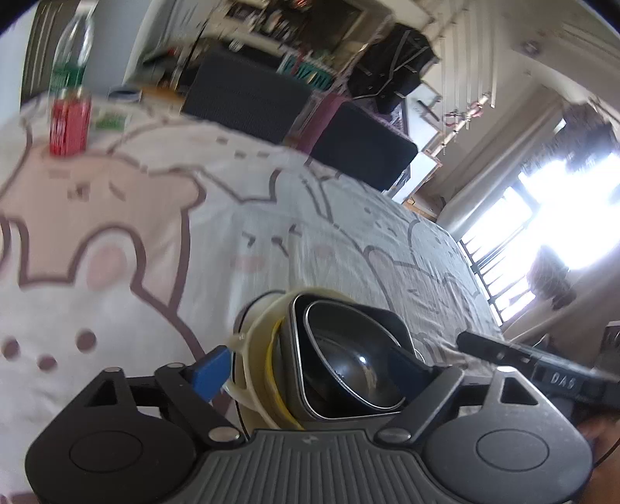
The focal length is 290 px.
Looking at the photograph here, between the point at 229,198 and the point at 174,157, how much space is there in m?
0.124

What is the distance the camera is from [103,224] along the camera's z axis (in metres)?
0.271

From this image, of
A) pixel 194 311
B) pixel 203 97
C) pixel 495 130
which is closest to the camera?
pixel 194 311

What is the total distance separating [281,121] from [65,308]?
35.97 inches

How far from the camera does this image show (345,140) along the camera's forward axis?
1.026 m

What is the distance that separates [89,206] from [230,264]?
200 millimetres

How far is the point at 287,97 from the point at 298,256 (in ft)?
2.314

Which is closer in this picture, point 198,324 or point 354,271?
point 198,324

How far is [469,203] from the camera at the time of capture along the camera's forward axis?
8.382 ft

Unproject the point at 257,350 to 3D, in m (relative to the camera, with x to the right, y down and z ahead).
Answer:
(-0.041, 0.054, 0.227)

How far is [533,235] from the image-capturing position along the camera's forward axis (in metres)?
2.136

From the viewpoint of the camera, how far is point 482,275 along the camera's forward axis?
2612 millimetres

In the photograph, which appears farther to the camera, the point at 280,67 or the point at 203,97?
the point at 280,67

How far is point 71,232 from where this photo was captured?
0.785 ft

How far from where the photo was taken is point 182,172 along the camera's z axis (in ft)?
1.281

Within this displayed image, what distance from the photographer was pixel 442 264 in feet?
2.227

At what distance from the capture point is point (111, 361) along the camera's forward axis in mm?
203

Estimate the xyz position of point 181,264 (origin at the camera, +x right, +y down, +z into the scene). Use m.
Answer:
(-0.144, -0.022, 0.303)

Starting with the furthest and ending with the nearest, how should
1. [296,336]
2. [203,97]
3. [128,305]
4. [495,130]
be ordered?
[495,130] → [203,97] → [128,305] → [296,336]

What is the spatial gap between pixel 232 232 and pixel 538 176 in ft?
8.588

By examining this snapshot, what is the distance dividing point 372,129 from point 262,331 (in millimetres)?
1020

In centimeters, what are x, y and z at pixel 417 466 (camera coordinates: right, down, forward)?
(2.2, 3.7, 4.8)

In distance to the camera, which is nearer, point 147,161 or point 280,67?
point 147,161
